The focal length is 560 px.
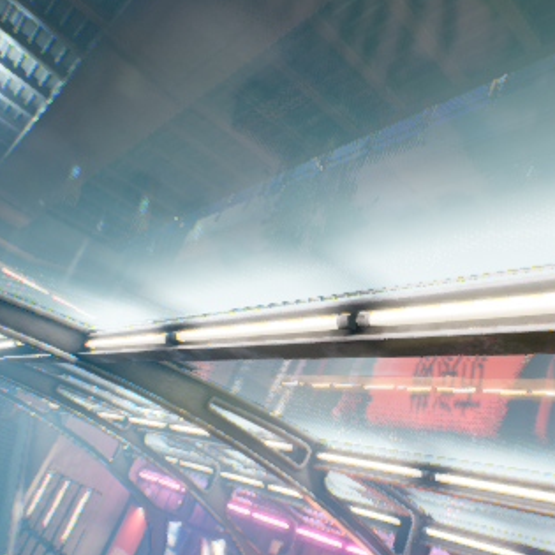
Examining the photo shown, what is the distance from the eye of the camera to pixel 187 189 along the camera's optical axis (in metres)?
22.1

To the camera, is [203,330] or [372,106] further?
[372,106]

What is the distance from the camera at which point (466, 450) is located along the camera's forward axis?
3882 cm

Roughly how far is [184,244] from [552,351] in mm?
27998

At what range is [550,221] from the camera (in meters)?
14.0

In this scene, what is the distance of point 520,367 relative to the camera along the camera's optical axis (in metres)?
20.1

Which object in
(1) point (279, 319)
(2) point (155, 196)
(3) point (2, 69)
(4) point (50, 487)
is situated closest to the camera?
(1) point (279, 319)

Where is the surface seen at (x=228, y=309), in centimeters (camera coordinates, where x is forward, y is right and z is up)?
(3015, -234, -179)

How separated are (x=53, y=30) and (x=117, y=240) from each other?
1346 cm

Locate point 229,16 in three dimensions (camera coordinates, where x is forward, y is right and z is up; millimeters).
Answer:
(11584, -743, 4759)

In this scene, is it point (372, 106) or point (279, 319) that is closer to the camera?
point (279, 319)

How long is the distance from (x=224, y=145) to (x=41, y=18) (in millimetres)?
5300

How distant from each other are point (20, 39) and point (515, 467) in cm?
3419

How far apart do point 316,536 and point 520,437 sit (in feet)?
89.3

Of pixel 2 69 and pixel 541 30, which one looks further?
pixel 2 69

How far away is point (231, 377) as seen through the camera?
3430 cm

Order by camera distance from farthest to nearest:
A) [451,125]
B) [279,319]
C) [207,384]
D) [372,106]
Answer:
[451,125], [372,106], [207,384], [279,319]

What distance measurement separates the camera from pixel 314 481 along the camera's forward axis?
836cm

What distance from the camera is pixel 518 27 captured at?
10385mm

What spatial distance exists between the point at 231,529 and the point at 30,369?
21.5 ft

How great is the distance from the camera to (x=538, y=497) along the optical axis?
519 centimetres

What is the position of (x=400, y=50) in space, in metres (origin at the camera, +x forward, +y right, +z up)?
(12.52, 2.73, 4.80)

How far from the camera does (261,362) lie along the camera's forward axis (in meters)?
33.9
